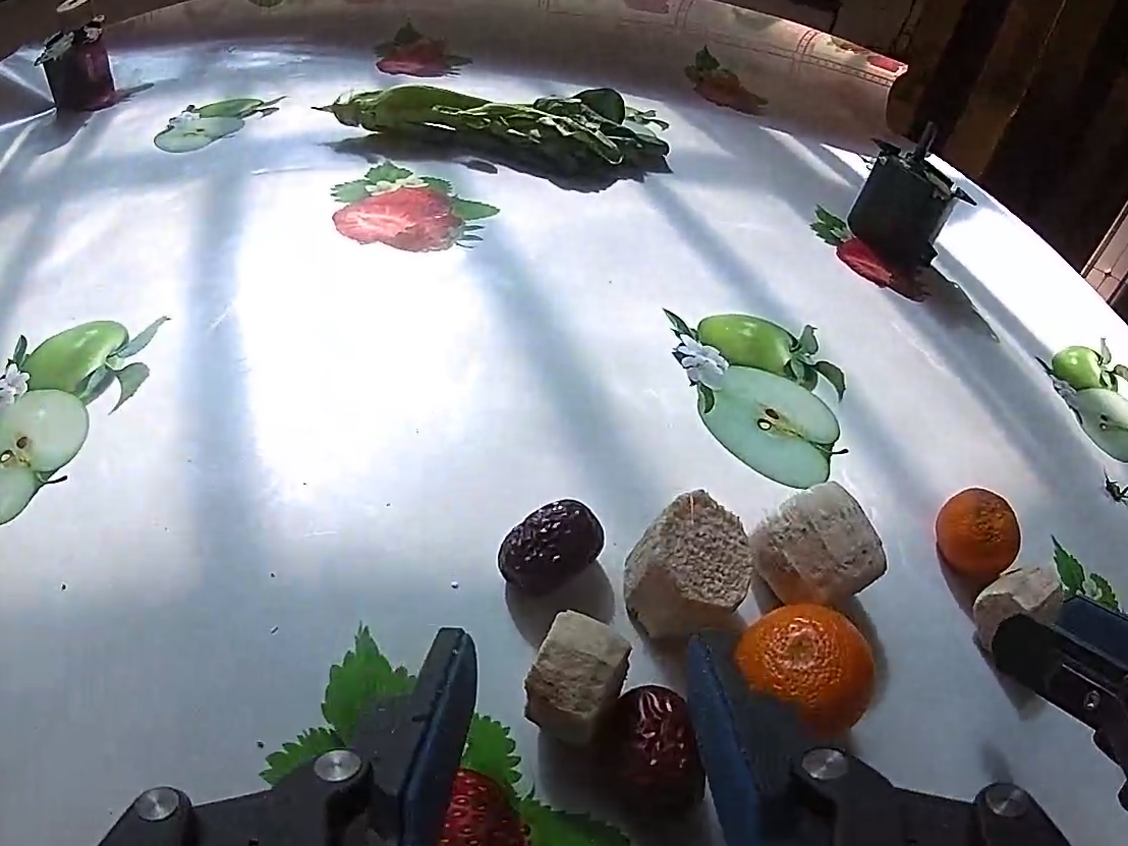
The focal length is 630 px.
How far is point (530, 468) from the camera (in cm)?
18.1
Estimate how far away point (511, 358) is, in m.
0.208
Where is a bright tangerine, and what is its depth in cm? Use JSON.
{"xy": [807, 664], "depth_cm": 13.0}
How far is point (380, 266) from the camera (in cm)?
22.7
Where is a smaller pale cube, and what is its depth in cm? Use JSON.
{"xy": [578, 678], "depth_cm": 12.0}
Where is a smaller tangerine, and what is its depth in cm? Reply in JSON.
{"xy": [978, 528], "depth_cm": 17.7}
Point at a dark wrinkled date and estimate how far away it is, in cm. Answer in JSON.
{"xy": [551, 528], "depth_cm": 15.1}
